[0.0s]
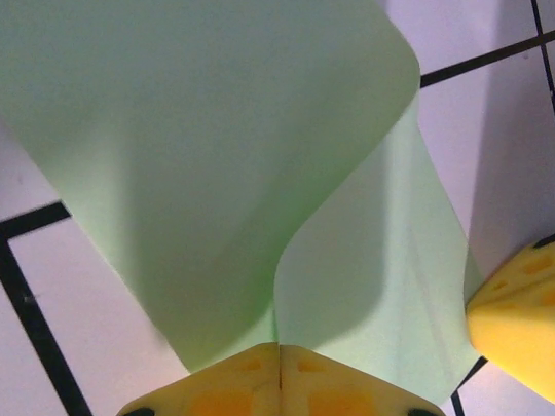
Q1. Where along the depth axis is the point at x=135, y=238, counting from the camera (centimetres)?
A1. Around 8.7 centimetres

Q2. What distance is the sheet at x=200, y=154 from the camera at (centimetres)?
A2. Around 9.4 centimetres

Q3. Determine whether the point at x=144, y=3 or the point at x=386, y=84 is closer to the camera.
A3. The point at x=144, y=3

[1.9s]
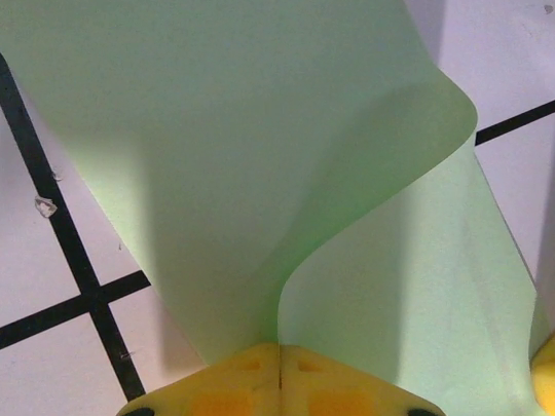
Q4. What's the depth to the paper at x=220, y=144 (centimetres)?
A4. Around 9.3 centimetres

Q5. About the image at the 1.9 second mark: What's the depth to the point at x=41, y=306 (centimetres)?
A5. Around 7.8 centimetres

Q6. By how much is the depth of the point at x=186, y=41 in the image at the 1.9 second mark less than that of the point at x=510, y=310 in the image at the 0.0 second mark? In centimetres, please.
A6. 3.4 centimetres

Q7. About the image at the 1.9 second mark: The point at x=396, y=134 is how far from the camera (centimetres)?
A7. Around 11.3 centimetres

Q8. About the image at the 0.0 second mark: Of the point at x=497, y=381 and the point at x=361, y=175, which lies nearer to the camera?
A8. The point at x=361, y=175

